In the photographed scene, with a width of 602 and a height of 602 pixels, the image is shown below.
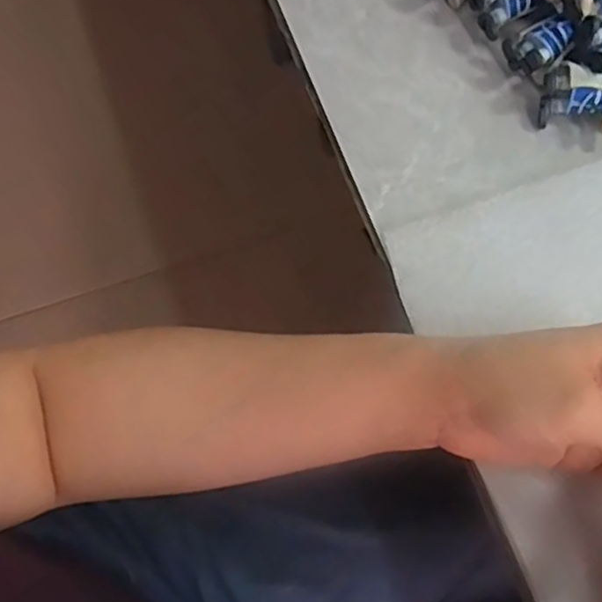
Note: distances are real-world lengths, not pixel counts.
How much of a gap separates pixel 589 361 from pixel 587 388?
1.6 cm

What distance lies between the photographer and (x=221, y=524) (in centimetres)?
43.7

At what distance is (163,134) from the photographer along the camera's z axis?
2.062 m

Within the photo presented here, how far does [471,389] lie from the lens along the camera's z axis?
253 millimetres

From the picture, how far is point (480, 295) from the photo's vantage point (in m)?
0.313

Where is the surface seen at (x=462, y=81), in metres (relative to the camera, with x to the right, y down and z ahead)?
(0.088, -0.118, 0.358)

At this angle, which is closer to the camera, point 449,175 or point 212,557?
point 449,175

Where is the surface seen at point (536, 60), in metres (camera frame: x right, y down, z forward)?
(0.121, -0.123, 0.336)

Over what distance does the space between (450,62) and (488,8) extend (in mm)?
33

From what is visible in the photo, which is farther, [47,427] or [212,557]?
[212,557]

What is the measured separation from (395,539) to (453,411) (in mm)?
212

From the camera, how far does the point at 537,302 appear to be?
31.0 cm

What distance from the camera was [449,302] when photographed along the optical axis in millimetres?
312

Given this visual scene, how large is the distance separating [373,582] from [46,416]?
24.7 centimetres

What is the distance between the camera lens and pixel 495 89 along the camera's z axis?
355mm

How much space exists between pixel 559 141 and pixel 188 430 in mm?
235

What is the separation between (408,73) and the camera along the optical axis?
36.1 centimetres

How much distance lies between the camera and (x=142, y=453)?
0.310m

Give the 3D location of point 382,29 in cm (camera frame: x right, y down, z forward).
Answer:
(4.6, -14.7, 36.8)

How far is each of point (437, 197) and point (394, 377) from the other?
0.111 metres
